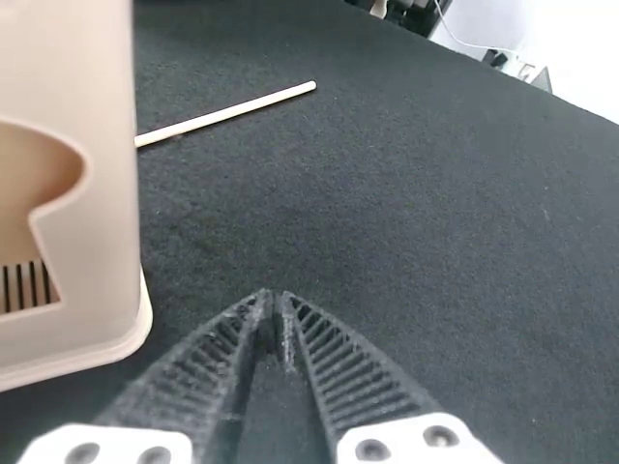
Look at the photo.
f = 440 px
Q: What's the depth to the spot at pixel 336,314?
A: Its depth is about 0.209 m.
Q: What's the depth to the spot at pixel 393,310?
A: Its depth is about 0.218 m.
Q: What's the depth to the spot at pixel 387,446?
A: Its depth is about 0.076 m.
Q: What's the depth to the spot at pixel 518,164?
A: Its depth is about 0.312 m.
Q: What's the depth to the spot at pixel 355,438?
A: Its depth is about 0.078 m.
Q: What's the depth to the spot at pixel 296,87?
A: Its depth is about 0.301 m.
